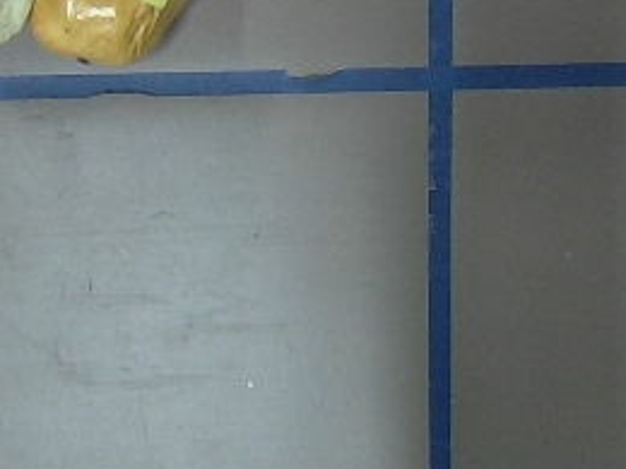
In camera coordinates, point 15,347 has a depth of 48 centimeters.
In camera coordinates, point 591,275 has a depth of 47 centimeters.
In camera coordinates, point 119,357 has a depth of 48 centimeters.
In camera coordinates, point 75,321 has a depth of 48 centimeters.
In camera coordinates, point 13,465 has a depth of 48 centimeters.
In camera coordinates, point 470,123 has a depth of 47 centimeters.
